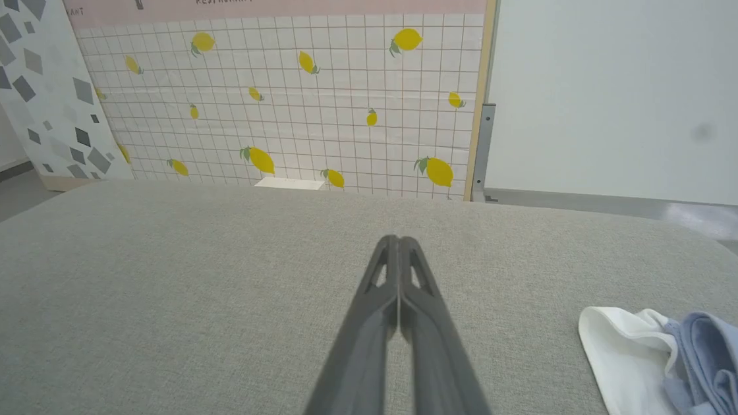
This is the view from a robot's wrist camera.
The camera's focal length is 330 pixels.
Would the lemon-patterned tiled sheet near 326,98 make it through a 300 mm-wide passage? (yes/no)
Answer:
No.
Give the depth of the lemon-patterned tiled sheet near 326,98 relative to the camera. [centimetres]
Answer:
94.7
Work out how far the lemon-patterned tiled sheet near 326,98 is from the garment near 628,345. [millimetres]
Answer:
902
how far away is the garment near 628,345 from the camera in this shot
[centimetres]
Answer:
25.2
